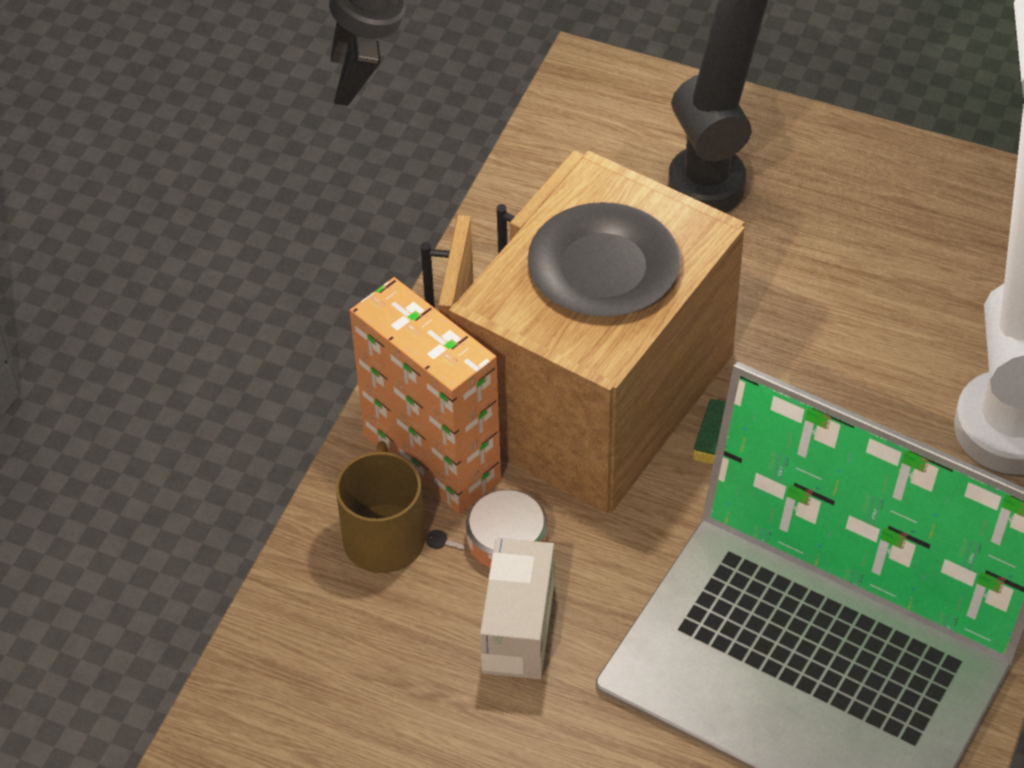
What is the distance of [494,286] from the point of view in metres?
2.358

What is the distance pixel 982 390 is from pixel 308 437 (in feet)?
4.551

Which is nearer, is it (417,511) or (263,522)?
(417,511)

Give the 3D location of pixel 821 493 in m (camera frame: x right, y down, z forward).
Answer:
(0.310, 0.110, 2.307)

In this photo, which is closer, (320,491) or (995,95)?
(320,491)

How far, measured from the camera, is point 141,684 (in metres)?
3.326

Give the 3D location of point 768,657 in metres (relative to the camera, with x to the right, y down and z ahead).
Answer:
(0.257, 0.274, 2.310)

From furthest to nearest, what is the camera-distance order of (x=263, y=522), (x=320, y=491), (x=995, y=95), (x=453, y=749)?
(x=995, y=95), (x=263, y=522), (x=320, y=491), (x=453, y=749)

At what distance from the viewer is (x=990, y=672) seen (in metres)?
2.294

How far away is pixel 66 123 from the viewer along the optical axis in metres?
4.035

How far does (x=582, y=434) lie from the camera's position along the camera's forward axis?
2.356m

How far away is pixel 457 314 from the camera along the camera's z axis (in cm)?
233.5

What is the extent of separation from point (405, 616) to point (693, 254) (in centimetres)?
47.6

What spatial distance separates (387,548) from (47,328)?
1542mm

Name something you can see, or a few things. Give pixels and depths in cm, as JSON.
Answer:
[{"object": "key", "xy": [441, 540], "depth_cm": 241.5}, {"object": "mug", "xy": [381, 511], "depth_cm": 243.9}]

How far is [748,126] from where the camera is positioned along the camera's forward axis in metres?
2.604

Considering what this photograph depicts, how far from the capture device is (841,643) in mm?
2318

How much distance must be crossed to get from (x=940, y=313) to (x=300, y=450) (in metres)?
1.288
